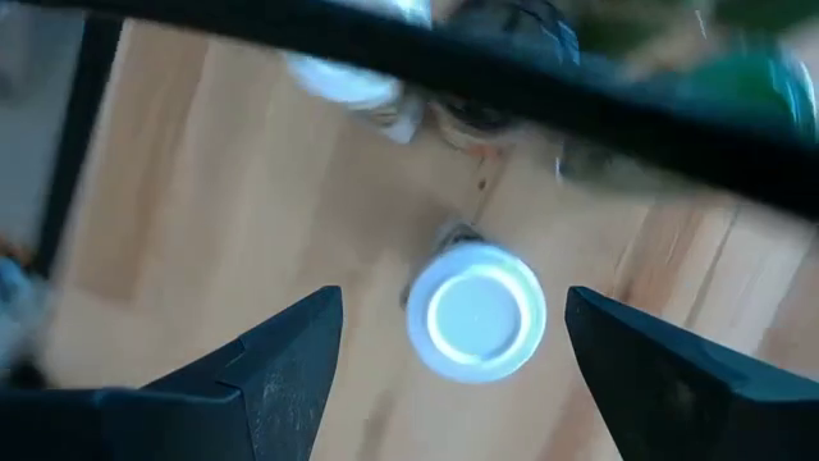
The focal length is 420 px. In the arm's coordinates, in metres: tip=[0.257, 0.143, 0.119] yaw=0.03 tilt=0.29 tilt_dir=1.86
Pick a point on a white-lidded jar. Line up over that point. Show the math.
White-lidded jar: at (476, 315)
Going straight down, the gripper lands at: (452, 286)
Gap right in the image ~ 0.008 m
Gap up in the image ~ -0.009 m
Image right, in the arm's axes = (cos(yaw), sin(yaw)) = (cos(0.03), sin(0.03)) = (1.000, 0.030)
Image up, in the arm's axes = (-sin(yaw), cos(yaw)) = (-0.030, 1.000)
Move = gap right * image right + gap up * image up = 0.008 * (1.000, 0.030) + (-0.009) * (-0.030, 1.000) = (0.008, -0.009) m
Goal = tip + move = (0.257, 0.143) + (0.008, -0.009) = (0.265, 0.134) m
Length of the move = sqrt(0.008**2 + (-0.009)**2) = 0.012 m
Lined up to begin with (within 0.02 m)? 0.012 < 0.02, so yes
